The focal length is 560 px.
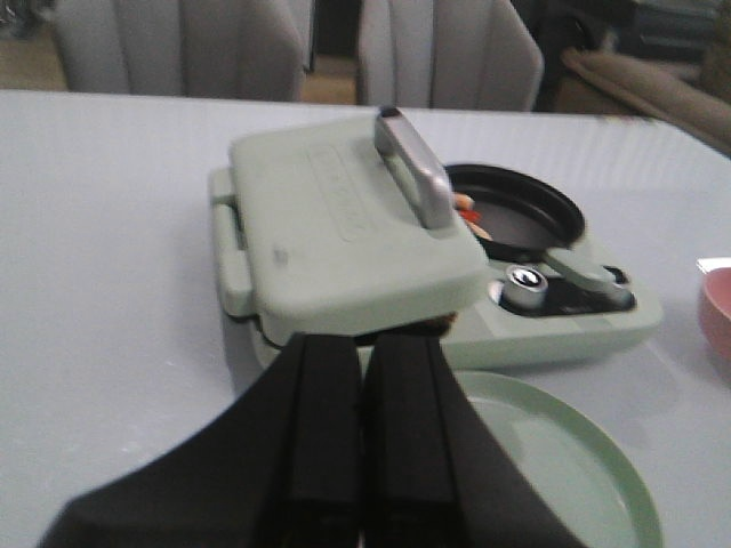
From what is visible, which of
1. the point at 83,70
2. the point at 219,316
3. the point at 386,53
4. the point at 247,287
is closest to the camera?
the point at 247,287

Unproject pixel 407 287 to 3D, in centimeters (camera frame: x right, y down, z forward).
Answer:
(2.7, 2.6, 37.1)

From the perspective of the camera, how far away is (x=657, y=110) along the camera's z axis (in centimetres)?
158.8

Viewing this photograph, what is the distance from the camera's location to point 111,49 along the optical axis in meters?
1.156

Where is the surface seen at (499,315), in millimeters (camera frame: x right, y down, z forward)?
(105, 53, 439)

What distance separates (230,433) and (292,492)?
0.012m

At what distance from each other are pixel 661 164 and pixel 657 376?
1.786 ft

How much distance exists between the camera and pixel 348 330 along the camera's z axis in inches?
14.65

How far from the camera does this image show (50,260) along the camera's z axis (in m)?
0.512

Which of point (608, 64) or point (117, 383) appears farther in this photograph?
point (608, 64)

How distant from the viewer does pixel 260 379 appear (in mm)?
94

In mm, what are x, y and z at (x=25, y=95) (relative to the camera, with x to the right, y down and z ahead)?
(-477, -215, 791)

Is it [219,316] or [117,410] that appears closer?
[117,410]

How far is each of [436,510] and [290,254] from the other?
1.085ft

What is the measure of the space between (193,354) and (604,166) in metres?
0.713

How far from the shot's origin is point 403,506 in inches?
2.72

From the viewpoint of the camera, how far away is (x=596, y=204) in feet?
2.524

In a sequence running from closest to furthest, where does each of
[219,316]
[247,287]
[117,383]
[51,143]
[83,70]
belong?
[247,287]
[117,383]
[219,316]
[51,143]
[83,70]

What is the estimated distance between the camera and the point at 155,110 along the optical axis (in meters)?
0.816

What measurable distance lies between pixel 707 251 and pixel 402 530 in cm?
76.2

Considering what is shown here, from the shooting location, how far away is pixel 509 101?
140.8 centimetres

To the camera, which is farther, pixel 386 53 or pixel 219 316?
pixel 386 53

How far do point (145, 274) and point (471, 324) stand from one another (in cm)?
29.6
